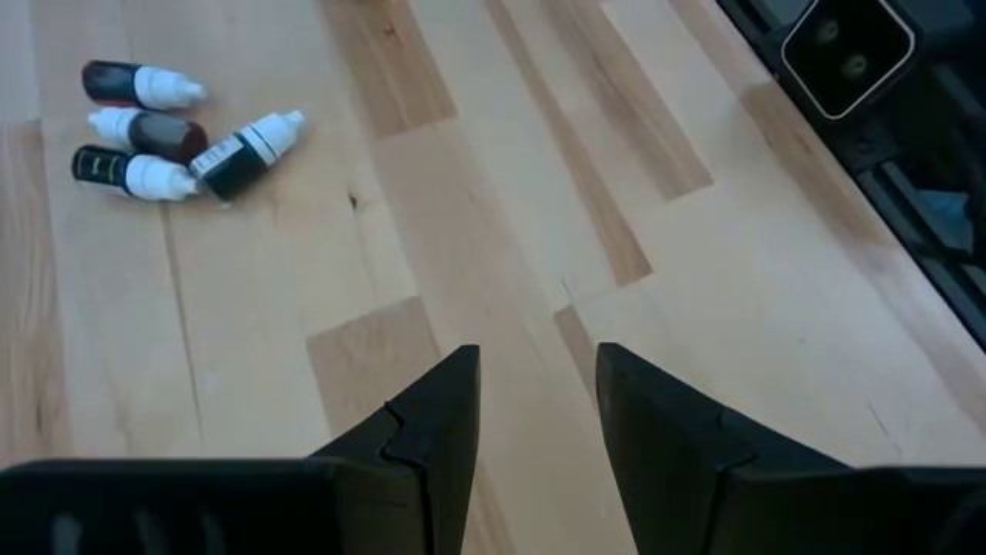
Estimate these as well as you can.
if the hand moves 20 centimetres straight ahead, does it still fall short of the dark bottle seen at <170, 137>
A) Yes B) No
B
Looking at the wrist feed, should the fingers be moved up or down to point at the dark bottle seen at <170, 137>?
A) down B) up
B
For alignment with the dark bottle seen at <170, 137>, would you move the gripper left or right?
A) right B) left
B
